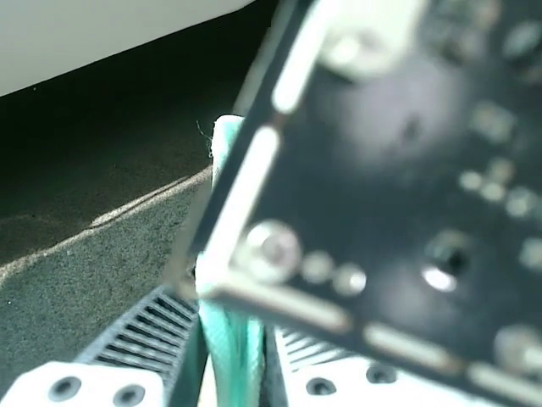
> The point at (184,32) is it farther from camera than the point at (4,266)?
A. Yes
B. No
A
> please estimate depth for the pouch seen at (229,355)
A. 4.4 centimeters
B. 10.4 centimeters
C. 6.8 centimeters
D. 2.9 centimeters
B
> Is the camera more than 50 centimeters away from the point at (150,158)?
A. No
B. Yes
A
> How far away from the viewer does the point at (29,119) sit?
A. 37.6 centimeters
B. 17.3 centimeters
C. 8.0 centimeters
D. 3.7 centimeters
A
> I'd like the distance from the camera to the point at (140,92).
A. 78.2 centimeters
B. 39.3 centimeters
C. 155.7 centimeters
B
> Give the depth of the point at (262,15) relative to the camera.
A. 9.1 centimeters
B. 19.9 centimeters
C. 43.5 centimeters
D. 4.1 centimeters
C
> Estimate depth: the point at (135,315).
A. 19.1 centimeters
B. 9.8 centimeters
B
